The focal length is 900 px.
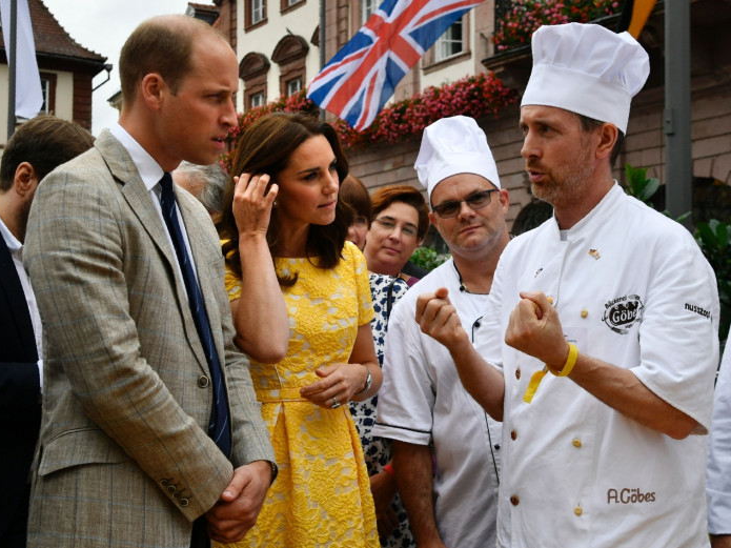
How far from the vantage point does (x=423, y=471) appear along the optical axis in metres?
3.24

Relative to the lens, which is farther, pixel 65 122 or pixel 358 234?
pixel 358 234

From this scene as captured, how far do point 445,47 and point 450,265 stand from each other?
1482 centimetres

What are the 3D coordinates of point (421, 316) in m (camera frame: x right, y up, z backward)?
(0.16, -0.12, -2.65)

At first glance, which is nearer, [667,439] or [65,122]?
[667,439]

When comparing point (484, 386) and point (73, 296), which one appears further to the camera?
point (484, 386)

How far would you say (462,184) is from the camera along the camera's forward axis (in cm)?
364

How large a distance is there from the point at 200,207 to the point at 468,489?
1.37m

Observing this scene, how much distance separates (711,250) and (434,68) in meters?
13.7

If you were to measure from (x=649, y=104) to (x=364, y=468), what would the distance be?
11975mm

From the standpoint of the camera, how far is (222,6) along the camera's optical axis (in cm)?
2721

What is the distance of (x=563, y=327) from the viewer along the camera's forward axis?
2474 mm

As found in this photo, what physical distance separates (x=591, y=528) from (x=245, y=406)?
3.18ft

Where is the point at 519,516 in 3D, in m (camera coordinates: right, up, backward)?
(0.43, -0.68, -2.52)

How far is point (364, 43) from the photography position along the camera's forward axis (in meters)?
8.60

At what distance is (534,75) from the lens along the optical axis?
2723mm

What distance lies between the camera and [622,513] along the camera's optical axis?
2296 millimetres

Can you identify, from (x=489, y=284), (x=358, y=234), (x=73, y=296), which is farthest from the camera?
(x=358, y=234)

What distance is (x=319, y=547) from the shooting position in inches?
108

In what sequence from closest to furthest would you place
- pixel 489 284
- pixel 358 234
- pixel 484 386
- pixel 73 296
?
1. pixel 73 296
2. pixel 484 386
3. pixel 489 284
4. pixel 358 234

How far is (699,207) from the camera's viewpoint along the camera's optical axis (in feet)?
45.3

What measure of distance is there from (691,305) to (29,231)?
1.62 m

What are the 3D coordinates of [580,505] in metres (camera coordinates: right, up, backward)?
(0.56, -0.60, -2.35)
